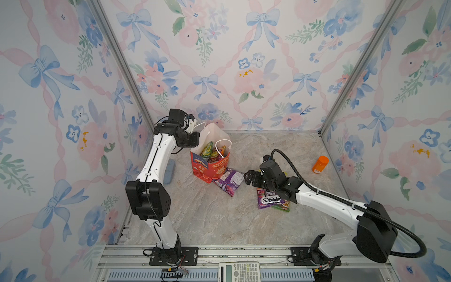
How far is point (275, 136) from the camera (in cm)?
121.4
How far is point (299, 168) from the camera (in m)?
1.04
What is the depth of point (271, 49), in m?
0.86
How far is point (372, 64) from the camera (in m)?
0.84
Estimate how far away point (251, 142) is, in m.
1.18
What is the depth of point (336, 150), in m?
1.11
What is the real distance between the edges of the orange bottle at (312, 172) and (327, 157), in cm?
11.6
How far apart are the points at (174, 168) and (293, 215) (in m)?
0.69
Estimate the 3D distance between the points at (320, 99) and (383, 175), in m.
0.53
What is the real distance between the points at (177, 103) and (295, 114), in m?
0.77
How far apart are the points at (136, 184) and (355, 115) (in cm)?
110.1
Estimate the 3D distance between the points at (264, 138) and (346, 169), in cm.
51.4
